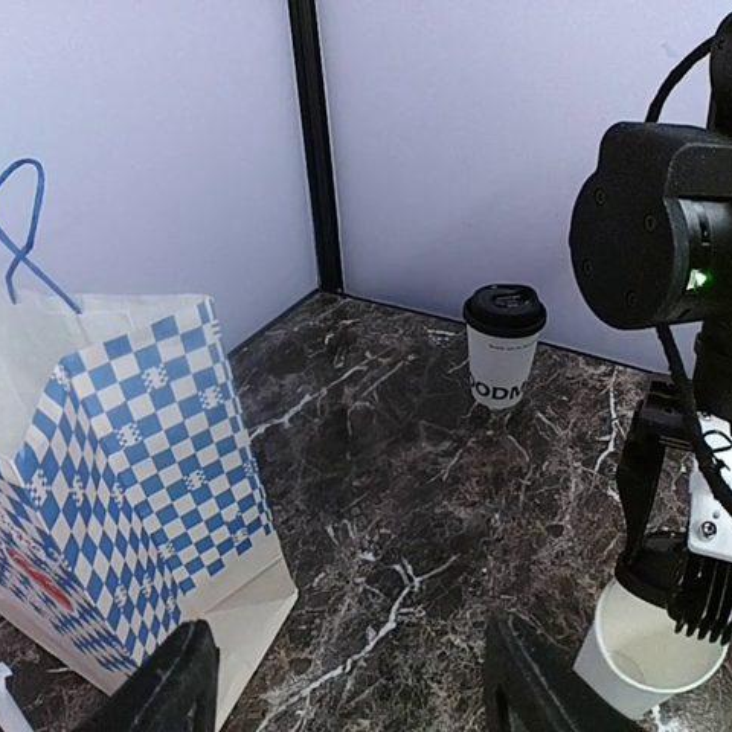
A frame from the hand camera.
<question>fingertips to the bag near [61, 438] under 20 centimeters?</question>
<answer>Yes.</answer>
